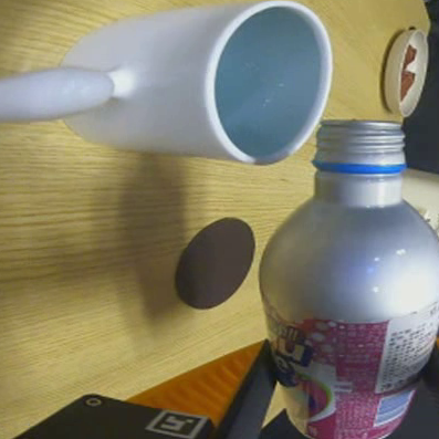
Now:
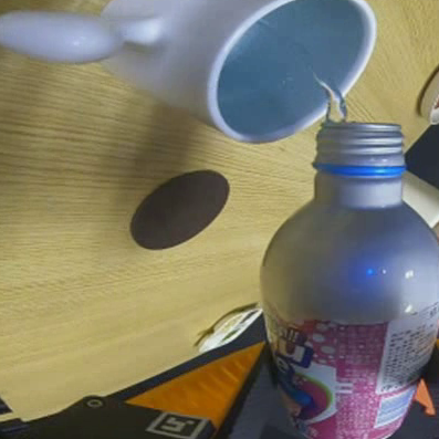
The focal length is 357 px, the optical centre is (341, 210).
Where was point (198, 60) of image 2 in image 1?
[187, 93]
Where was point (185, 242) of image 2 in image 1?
[231, 299]
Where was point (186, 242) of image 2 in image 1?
[232, 298]
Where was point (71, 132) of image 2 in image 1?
[78, 212]
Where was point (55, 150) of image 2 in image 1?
[69, 236]
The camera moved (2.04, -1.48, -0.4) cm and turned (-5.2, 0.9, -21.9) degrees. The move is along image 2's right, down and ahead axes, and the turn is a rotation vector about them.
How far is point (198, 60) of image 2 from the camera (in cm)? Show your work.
Match in image 1: (187, 93)
Lens distortion: too large to triangulate
Estimated depth ≈ 10.7 cm
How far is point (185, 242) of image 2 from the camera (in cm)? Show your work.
Match in image 1: (231, 299)
Lens distortion: too large to triangulate
Estimated depth ≈ 31.9 cm
